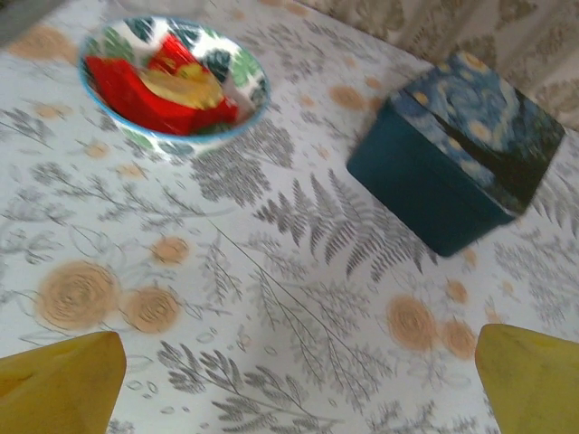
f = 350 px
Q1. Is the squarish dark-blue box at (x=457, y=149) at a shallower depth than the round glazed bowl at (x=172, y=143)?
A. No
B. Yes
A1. A

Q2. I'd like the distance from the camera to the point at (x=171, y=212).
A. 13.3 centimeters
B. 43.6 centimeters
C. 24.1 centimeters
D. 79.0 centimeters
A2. C

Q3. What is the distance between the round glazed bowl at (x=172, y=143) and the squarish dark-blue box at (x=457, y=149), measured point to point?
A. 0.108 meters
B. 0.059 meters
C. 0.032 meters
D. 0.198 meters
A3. D

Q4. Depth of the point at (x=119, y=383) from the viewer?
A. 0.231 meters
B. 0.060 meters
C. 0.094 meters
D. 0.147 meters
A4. C

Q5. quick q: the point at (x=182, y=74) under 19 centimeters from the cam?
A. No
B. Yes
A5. A

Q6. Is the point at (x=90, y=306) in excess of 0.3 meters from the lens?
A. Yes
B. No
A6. B

